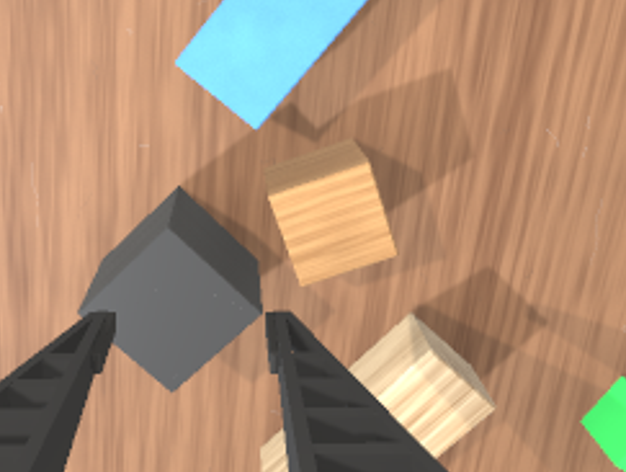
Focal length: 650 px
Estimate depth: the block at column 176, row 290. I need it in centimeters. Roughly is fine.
about 27 centimeters

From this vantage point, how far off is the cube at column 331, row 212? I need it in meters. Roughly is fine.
about 0.27 meters

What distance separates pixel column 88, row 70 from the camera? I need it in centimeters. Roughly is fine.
about 28 centimeters

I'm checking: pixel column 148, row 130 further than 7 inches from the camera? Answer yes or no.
yes

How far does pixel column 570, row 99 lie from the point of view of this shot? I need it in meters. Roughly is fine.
about 0.31 meters

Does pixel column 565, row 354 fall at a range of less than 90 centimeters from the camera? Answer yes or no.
yes

